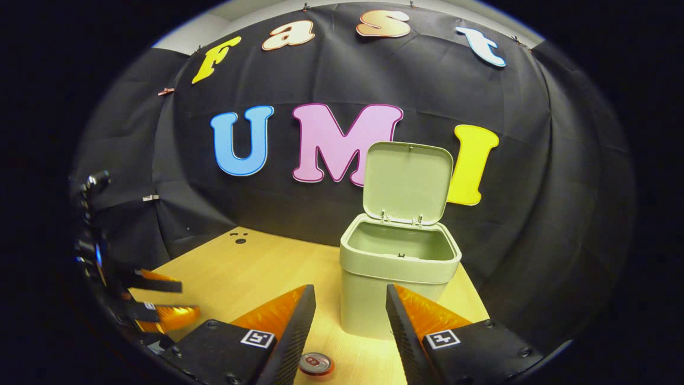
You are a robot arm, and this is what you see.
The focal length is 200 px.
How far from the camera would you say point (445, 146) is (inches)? Approximately 20.0 inches.
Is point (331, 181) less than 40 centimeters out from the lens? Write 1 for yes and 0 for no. 0
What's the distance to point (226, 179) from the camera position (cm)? That's 75.3 centimeters.
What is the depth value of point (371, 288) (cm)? The depth is 26.1 centimeters.
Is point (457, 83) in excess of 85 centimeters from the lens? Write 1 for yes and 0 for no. 0
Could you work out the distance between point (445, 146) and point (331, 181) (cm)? Just about 39.3 centimeters.
